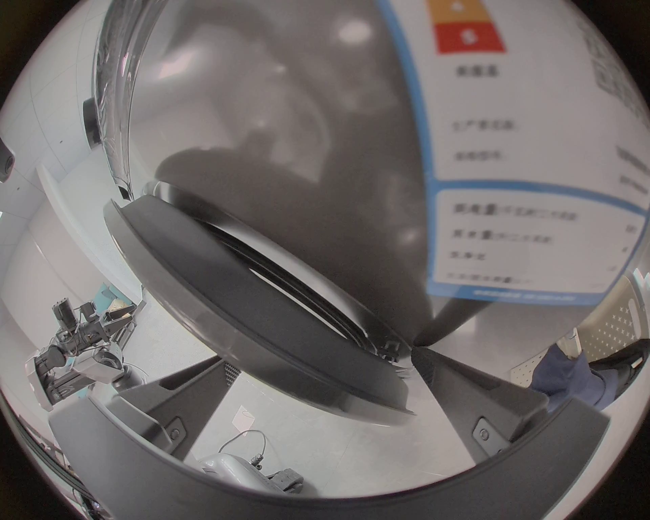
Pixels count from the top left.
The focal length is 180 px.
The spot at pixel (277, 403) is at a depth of 0.554 meters.
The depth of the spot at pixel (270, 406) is 0.552 meters.
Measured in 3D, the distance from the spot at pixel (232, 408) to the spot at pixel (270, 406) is 0.210 meters.
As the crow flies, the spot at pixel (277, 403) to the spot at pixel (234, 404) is 0.237 meters.
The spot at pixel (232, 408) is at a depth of 0.575 meters.
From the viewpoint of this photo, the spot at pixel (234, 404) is 0.587 meters away.
